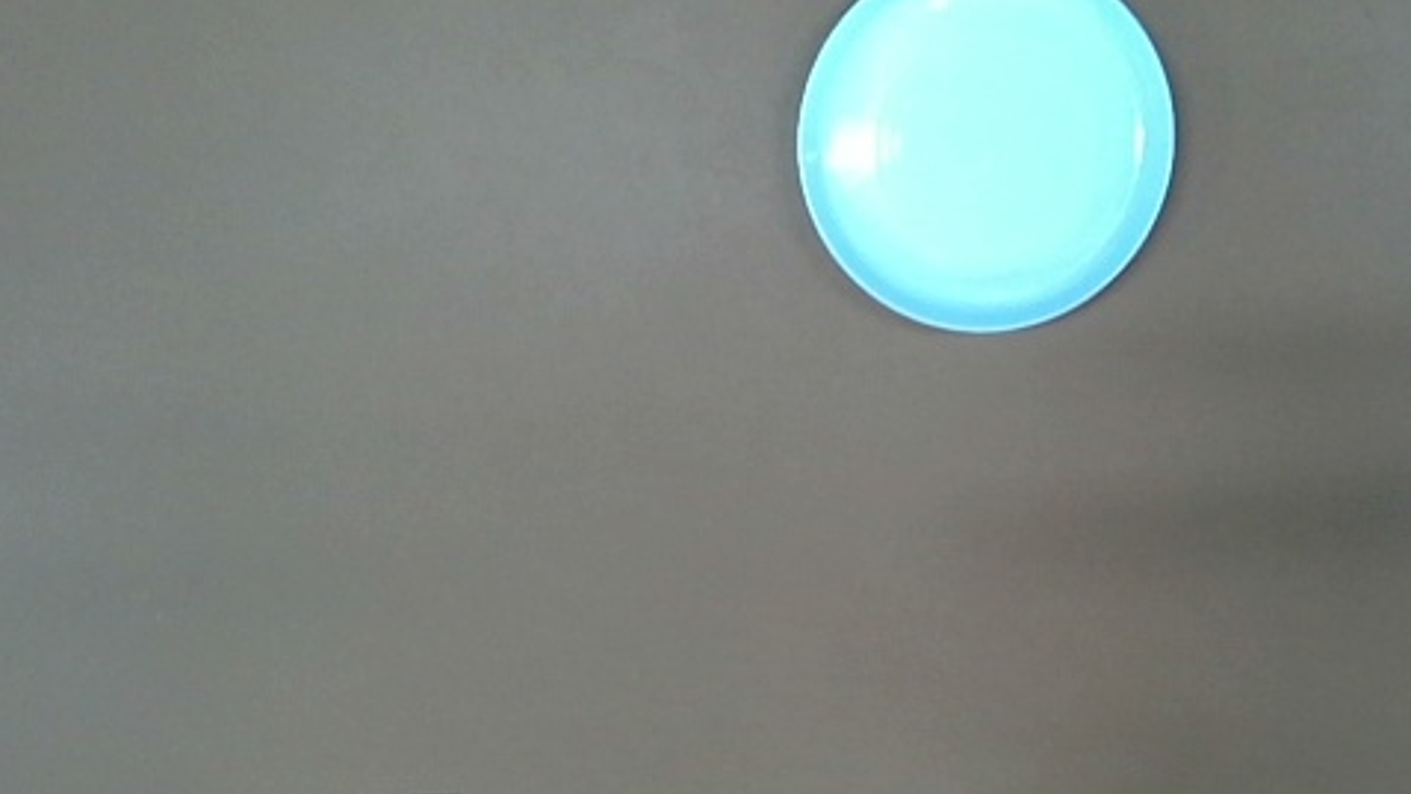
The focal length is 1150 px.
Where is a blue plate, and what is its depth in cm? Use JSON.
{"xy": [987, 110], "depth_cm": 57.0}
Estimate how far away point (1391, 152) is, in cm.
56.3
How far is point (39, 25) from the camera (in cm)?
61.5
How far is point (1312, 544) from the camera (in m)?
0.601
